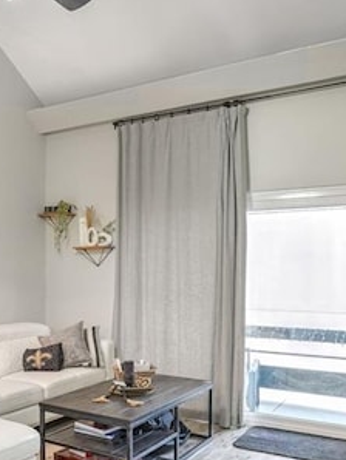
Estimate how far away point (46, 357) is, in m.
4.375
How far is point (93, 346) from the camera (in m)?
4.629
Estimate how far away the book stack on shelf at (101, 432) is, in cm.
331.4
